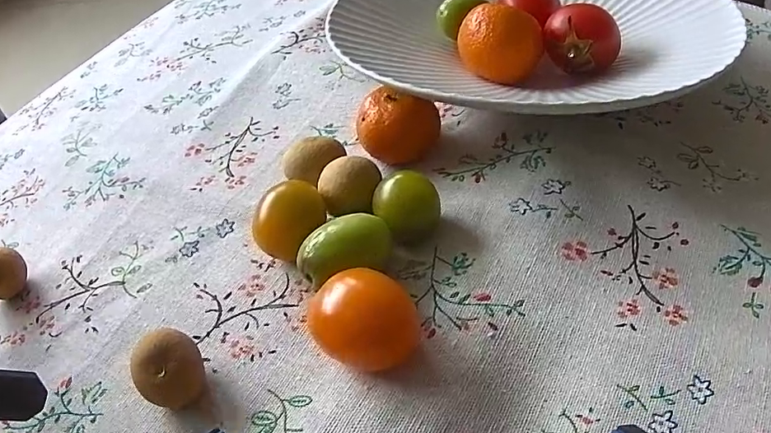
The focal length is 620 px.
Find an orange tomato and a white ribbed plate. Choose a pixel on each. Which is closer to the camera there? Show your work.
Orange tomato: at (362, 315), depth ≈ 18.6 cm
White ribbed plate: at (681, 30), depth ≈ 27.5 cm
Depths: 18.6 < 27.5
Closer to the camera: orange tomato
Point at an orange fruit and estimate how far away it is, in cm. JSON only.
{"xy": [498, 40], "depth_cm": 26.3}
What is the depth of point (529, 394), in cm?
19.3
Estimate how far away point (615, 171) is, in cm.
24.7
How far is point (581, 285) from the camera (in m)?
0.214
